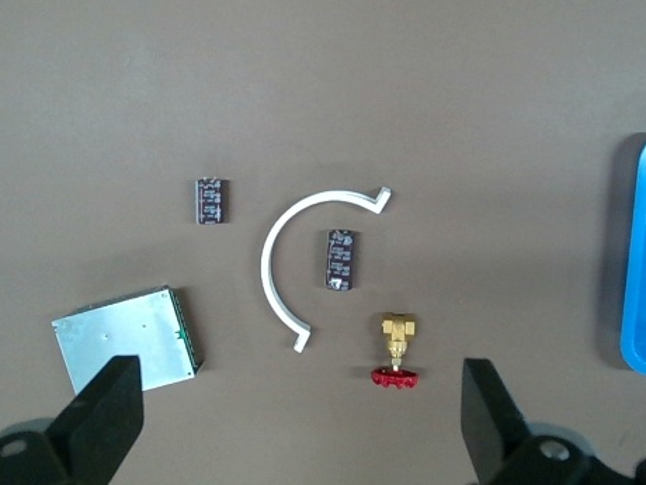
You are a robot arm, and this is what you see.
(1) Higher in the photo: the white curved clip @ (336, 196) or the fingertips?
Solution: The white curved clip @ (336, 196).
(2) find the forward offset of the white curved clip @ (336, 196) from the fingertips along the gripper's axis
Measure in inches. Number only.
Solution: 16.2
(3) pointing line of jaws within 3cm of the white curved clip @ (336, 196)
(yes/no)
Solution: Yes.
